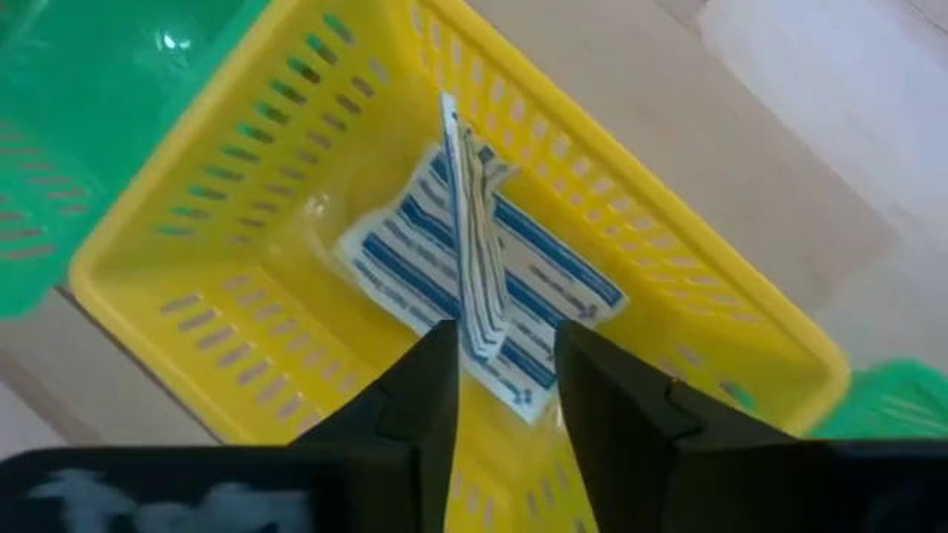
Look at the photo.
remaining end effector advance to the blue-striped packet at (477, 252) (centimetres)	4.6
lateral and vertical gripper move to the blue-striped packet at (477, 252) (centimetres; count right and down as positive)	(-0.9, -0.7)
